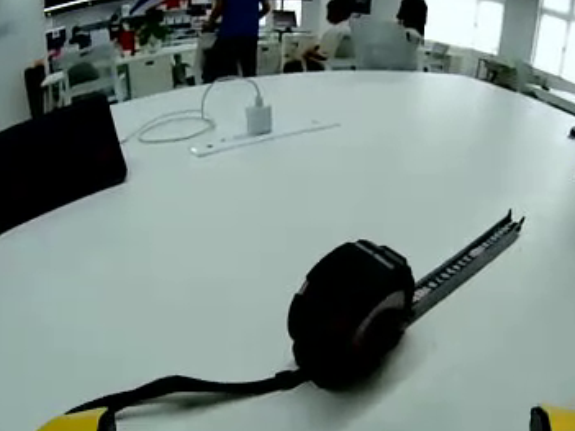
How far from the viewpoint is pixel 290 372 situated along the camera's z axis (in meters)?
0.217

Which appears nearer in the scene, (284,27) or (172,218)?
(172,218)

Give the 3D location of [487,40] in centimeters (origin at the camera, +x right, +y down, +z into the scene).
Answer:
(310.6, -298.0, 451.7)

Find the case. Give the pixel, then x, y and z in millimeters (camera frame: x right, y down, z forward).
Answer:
(351, 312), at (34, 53, 184)

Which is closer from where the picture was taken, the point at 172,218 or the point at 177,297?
the point at 177,297

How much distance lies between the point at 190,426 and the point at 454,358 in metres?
0.194

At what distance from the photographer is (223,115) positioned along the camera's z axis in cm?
75.3

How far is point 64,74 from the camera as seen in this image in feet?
7.852

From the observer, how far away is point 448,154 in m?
0.578

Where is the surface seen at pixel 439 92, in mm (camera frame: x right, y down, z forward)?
(541, -465, 1143)

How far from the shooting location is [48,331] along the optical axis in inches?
9.65

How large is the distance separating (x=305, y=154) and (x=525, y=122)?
0.843 metres

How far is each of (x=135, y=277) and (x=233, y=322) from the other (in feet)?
0.373

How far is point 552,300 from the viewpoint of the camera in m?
0.263

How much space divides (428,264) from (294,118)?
493 mm

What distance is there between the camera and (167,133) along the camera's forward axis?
0.662 meters

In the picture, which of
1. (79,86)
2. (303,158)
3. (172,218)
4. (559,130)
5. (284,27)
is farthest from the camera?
(284,27)

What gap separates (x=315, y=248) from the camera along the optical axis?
341mm
